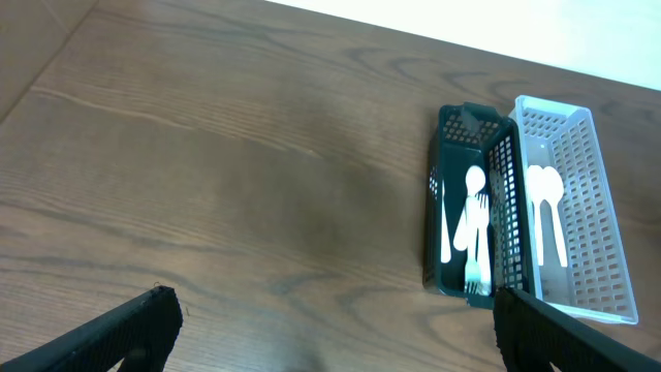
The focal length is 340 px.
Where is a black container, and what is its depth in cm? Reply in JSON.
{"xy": [476, 135], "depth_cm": 56.4}
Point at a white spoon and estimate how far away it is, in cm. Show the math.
Pixel: (554, 186)
Endpoints: (551, 167), (561, 265)
Size in pixels = sqrt((561 - 551)^2 + (265 - 167)^2) = 99 px
Physical size ≈ 16.4 cm
Depth = focal length * physical size / size in pixels = 340 * 16.4 / 99 = 56.3 cm
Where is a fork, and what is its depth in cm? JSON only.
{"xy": [471, 270], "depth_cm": 49.3}
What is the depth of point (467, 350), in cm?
45.8
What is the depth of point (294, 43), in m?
0.67
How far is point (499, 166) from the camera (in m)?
0.54
